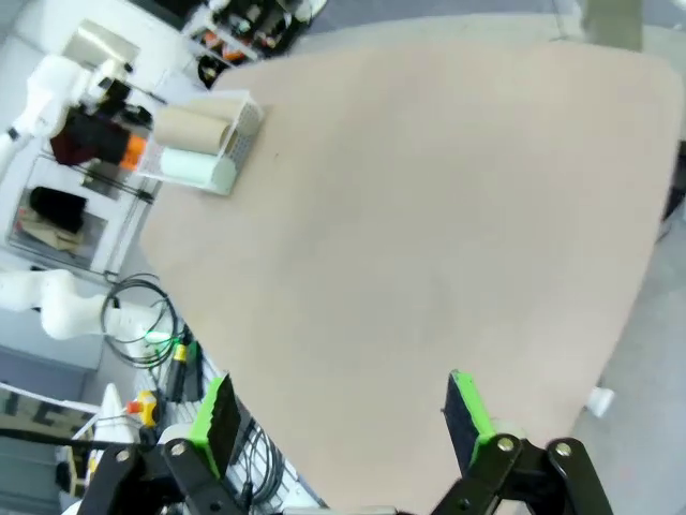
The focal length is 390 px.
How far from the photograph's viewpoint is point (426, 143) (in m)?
0.443

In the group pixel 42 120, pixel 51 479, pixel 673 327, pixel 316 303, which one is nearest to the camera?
pixel 316 303

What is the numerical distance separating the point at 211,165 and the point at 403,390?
1.807 ft

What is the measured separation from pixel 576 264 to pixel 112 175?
4279 millimetres

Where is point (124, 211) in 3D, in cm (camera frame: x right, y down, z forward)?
(-239.2, -64.8, 375.3)

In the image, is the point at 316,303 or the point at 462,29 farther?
the point at 462,29

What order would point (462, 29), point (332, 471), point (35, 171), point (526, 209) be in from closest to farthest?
point (526, 209), point (332, 471), point (462, 29), point (35, 171)

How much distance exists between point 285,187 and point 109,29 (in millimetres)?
4117

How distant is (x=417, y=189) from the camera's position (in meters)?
0.432

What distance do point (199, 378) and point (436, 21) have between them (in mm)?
2036

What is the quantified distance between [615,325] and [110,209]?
440.7 cm

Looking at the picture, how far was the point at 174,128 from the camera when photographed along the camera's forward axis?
66.8 cm

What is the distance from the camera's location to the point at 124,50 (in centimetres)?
316.9

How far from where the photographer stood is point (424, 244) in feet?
1.327

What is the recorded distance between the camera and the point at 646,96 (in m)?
0.271

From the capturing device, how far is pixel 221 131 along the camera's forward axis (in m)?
0.672

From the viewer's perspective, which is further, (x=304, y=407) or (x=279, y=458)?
(x=279, y=458)

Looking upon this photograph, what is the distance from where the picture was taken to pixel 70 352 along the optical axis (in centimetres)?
362.6

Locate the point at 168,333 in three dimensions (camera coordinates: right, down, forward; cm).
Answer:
(-49.2, 17.4, 100.8)

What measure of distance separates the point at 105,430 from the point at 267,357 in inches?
41.96

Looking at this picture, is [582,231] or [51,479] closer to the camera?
[582,231]

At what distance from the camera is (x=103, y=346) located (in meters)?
3.840

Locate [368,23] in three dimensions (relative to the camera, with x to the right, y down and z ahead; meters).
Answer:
(0.158, -1.617, 2.176)
